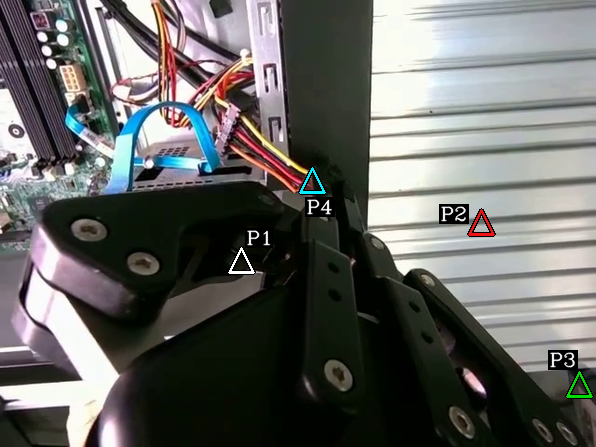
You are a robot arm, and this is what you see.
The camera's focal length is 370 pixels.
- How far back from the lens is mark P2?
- ~39.5 cm.
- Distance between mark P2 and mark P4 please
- ~31.2 cm.
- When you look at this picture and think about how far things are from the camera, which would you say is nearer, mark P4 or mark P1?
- Mark P1.
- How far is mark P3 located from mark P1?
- ~64.2 cm.
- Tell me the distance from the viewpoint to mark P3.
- ~53.2 cm.
